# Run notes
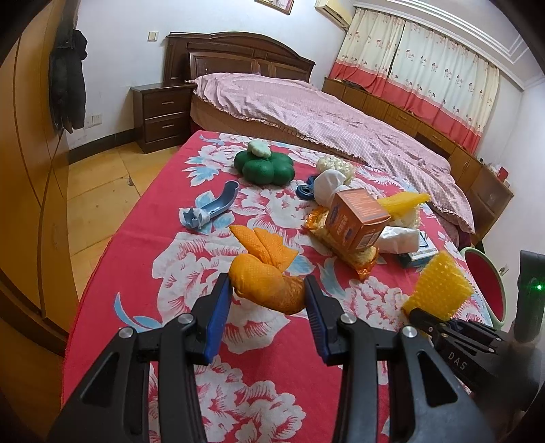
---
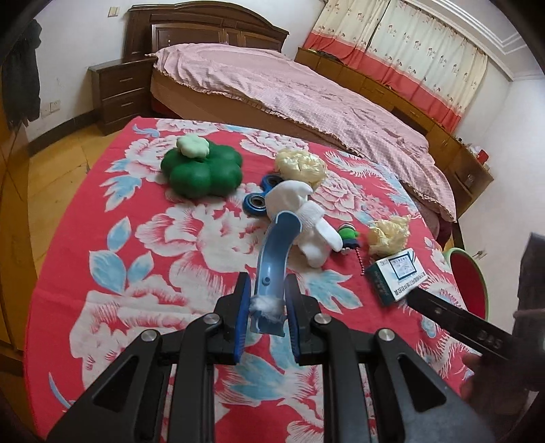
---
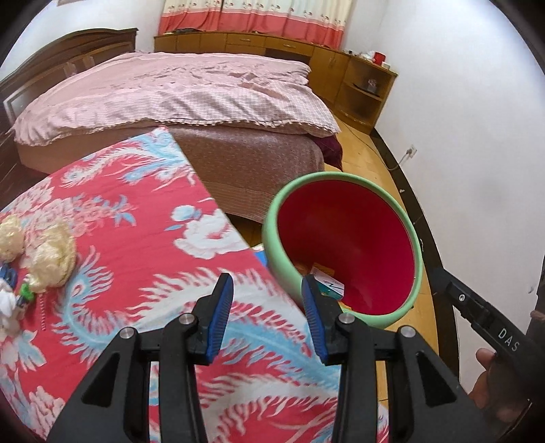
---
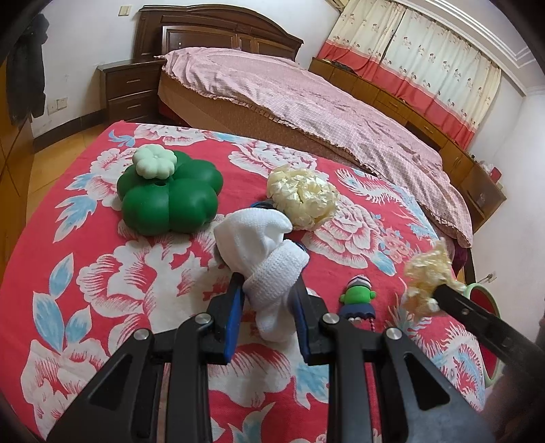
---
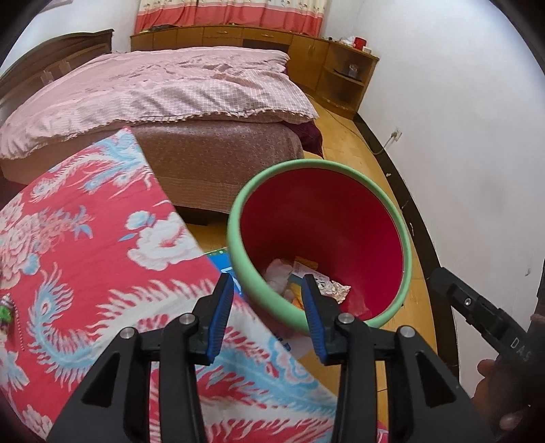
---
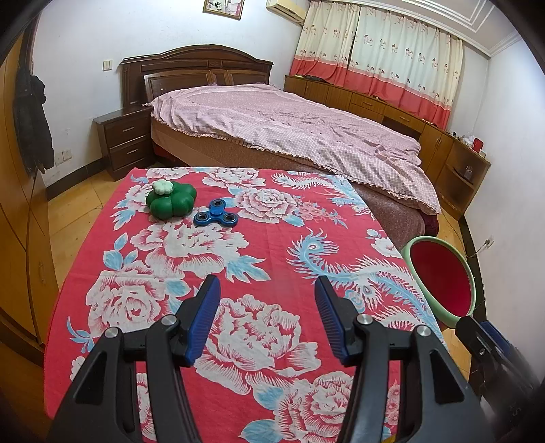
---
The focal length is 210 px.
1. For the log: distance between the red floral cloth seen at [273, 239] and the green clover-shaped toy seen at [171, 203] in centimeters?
17.8 cm
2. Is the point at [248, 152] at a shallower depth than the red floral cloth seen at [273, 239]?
no
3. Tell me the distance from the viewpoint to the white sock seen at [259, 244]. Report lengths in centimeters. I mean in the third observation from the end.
9.8 cm
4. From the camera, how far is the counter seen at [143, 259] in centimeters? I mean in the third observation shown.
16.6 cm
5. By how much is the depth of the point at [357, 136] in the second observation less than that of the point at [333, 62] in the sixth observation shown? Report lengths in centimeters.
172.1 cm
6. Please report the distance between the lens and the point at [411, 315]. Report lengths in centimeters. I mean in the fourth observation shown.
16.2 cm
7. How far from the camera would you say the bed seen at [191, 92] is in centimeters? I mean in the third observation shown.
55.4 cm
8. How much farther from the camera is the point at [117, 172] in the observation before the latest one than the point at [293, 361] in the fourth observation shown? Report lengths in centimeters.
9.4 cm
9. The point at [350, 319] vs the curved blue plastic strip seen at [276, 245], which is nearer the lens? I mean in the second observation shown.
the curved blue plastic strip seen at [276, 245]
